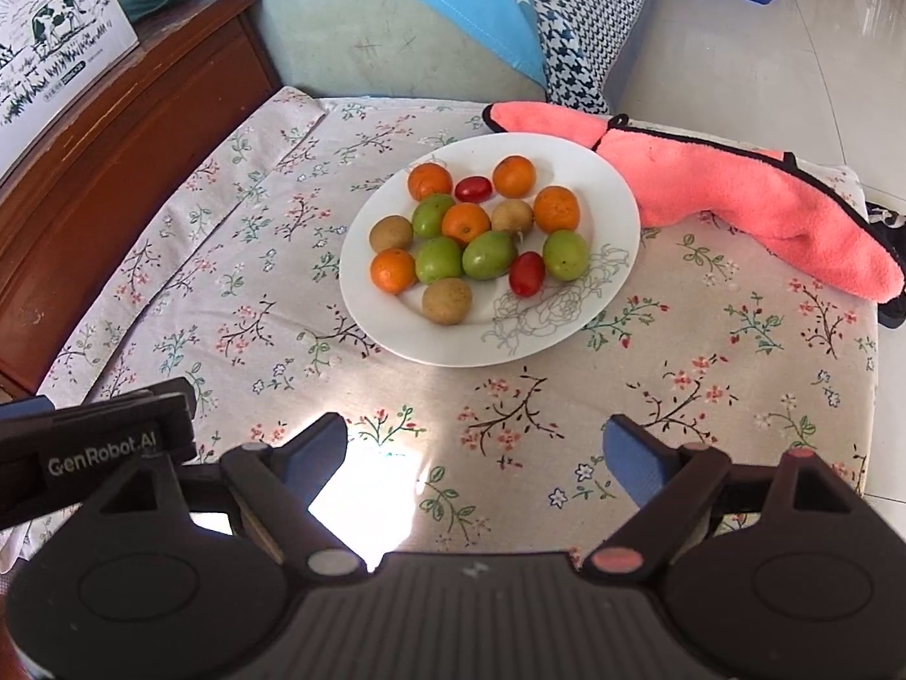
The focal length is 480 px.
Please tell me the depth of the pink towel at [795, 215] as seen from the camera. Roughly is fine. Write numbers in words. -> two hundred fifty-nine millimetres
Please tell me the depth of the small red tomato at [529, 268] as seen from the camera. Roughly is fine. Write numbers in words. -> two hundred eighty-two millimetres
Please tell me the depth of the green fruit at [489, 253] as seen from the camera. Roughly is fine. Write numbers in words. -> two hundred eighty-nine millimetres
